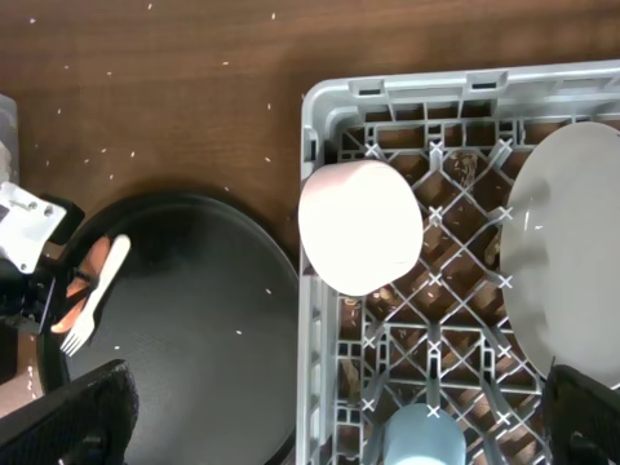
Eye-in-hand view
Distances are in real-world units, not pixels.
Straight-line distance, the spot at column 495, row 302 to the spot at column 257, row 326: twenty-five centimetres.
Comparing how far the spot at column 204, row 287 and the spot at column 495, row 302 are from the camera, the nearer is the spot at column 495, row 302.
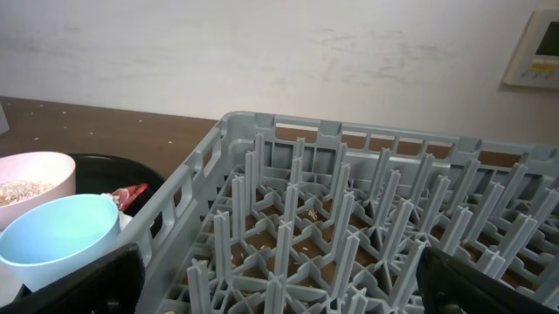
Straight-line distance, the spot at column 350, row 224 to the spot at column 255, row 204: twelve centimetres.
Comparing how far the spot at column 408, row 294 and the spot at column 459, row 87 are from the camera, the nearer is the spot at column 408, row 294.
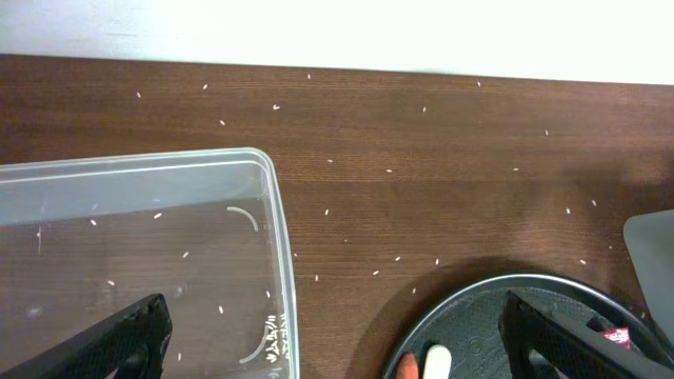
Straight-line distance, the spot at column 67, row 326 to the spot at column 635, row 287: fifty-nine centimetres.
Comparing how far the spot at column 578, row 121 and the spot at column 106, row 261 are from the camera, the nearer is the spot at column 106, row 261.
